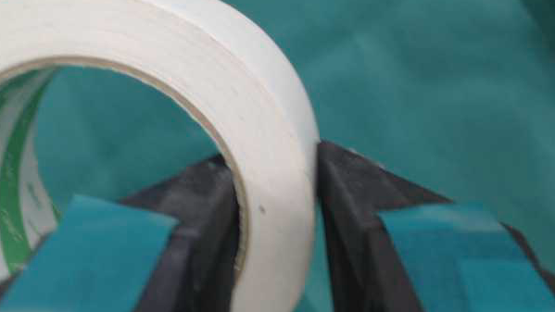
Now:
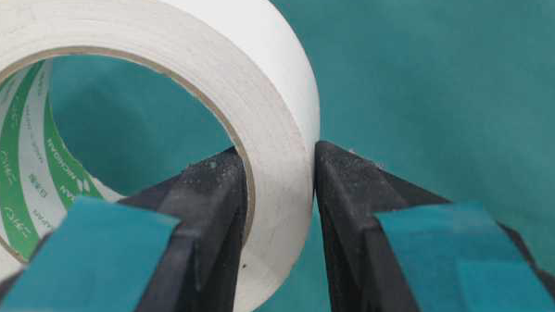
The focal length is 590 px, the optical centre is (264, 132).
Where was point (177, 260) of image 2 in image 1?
on the gripper
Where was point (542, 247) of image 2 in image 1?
out of view
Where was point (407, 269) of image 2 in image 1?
on the gripper
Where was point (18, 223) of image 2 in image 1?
out of view
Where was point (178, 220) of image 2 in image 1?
on the gripper
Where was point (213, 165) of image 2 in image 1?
on the gripper
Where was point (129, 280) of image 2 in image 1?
on the gripper
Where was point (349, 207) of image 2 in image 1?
on the gripper
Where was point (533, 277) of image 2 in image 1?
on the gripper
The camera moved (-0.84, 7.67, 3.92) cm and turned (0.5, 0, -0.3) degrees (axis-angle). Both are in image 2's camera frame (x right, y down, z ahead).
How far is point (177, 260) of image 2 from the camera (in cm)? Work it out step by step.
In image 1: it moves with the camera, so can't triangulate
Depth by eye ≈ 8.0 cm
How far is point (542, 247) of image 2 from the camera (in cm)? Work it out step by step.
In image 1: out of view, so can't triangulate
Depth by eye ≈ 29.7 cm
